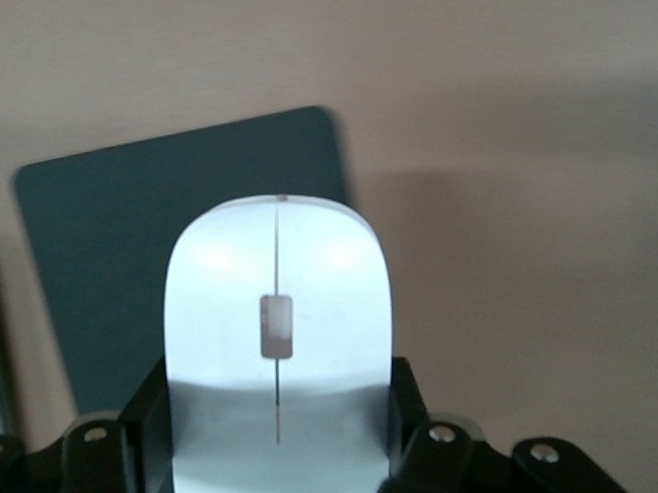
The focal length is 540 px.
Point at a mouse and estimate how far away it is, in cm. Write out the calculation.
Position in the image: (279, 315)
Edge pixels: (165, 360), (391, 360)
Apparent size = 391 - 165 = 226 px
True size ~ 5.9 cm
Distance from the camera = focal length * true size / apparent size = 540 * 5.9 / 226 = 14.1 cm
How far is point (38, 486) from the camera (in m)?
0.105
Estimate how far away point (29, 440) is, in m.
0.283
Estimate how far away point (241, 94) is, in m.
0.237
